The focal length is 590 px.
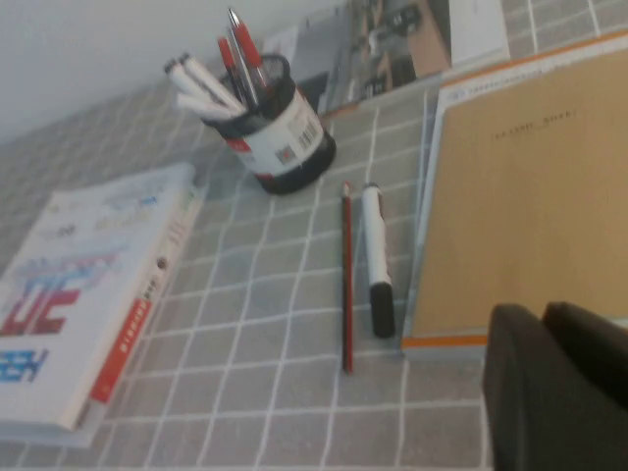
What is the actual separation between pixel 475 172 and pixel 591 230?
95mm

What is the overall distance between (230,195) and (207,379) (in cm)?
20.9

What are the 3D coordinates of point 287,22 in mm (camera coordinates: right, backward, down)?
(-24, -779, -288)

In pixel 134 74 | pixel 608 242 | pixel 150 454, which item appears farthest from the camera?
pixel 134 74

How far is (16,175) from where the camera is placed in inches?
36.95

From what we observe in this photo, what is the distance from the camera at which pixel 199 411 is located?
1.432ft

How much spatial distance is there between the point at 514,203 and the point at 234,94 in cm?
25.8

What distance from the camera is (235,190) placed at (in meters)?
0.597

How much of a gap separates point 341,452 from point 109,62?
29.00 inches

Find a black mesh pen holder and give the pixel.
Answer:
(279,146)

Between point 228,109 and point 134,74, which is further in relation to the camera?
point 134,74

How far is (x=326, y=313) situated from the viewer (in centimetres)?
43.4

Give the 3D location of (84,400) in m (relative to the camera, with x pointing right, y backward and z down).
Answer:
(-0.177, -0.478, 0.127)

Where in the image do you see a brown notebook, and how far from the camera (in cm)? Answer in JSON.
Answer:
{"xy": [519, 186], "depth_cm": 38.3}

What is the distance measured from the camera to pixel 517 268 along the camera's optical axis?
1.141 feet

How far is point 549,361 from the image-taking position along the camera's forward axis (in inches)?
3.62

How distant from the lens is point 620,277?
31.4 cm

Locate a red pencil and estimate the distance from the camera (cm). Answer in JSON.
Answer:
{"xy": [345, 276], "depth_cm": 44.3}

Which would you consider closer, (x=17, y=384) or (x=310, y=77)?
(x=17, y=384)

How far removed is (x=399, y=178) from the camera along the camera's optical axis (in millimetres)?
484

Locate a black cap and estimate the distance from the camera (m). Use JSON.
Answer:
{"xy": [382, 311], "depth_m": 0.398}
